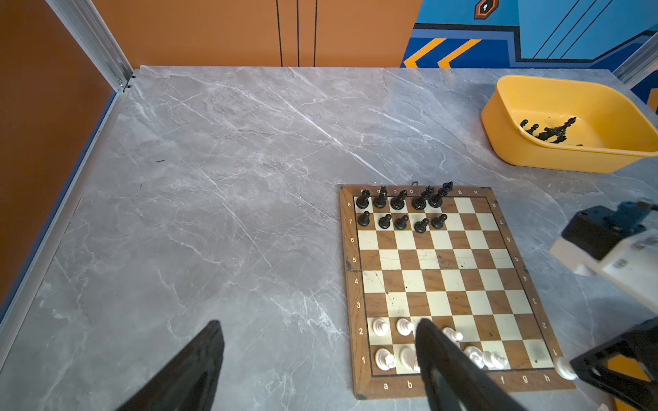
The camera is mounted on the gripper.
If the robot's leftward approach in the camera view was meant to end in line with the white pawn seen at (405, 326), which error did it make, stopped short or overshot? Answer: overshot
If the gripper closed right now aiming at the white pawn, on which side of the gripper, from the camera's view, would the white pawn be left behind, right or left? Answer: right
